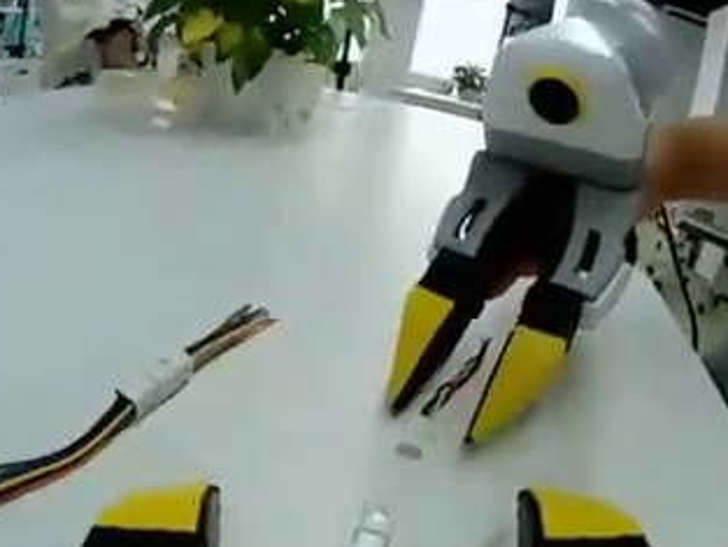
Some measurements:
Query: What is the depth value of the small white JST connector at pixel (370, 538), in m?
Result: Depth: 0.130 m.
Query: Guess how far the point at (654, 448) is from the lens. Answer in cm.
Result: Around 18.7 cm.
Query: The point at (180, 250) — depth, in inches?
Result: 11.3 in, roughly.
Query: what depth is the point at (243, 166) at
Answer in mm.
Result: Maybe 503 mm.
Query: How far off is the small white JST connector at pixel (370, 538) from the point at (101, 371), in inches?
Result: Roughly 4.8 in in a straight line.
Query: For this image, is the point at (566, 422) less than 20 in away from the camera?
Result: Yes.
